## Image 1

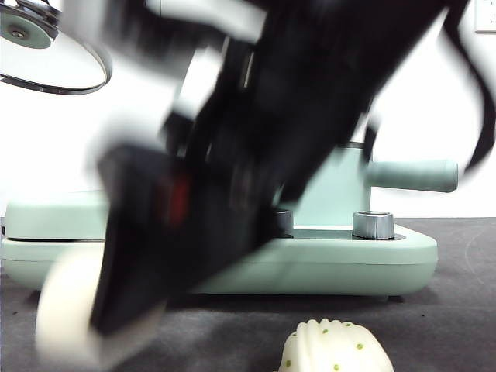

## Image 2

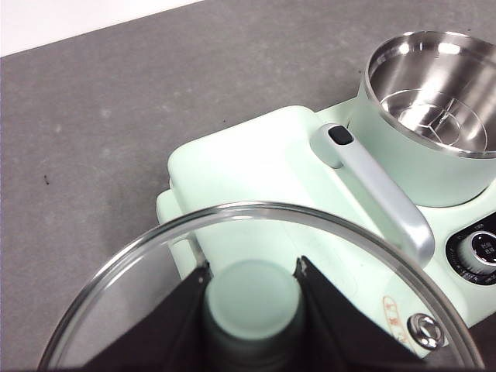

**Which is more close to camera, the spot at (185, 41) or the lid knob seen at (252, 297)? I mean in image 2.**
lid knob seen at (252, 297)

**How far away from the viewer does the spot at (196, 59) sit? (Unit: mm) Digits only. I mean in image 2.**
556

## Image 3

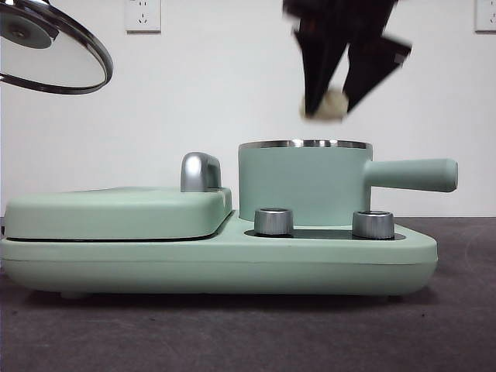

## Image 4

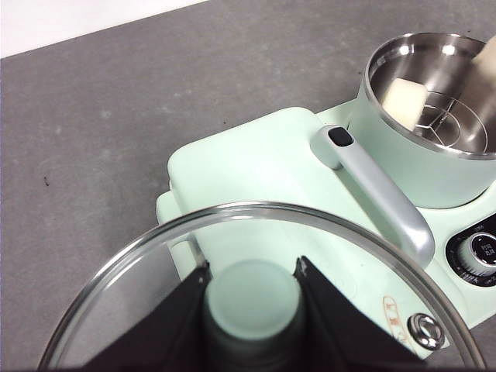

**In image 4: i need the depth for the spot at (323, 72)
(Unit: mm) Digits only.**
536

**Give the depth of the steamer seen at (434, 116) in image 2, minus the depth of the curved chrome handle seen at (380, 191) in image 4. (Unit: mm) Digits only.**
114

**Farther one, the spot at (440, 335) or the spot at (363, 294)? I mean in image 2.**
spot at (363, 294)

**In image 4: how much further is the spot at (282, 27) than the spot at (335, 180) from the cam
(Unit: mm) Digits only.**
283

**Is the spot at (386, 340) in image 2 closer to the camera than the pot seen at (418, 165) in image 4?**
yes

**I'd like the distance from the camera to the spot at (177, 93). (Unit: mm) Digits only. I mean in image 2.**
514

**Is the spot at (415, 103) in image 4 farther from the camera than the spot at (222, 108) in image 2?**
no

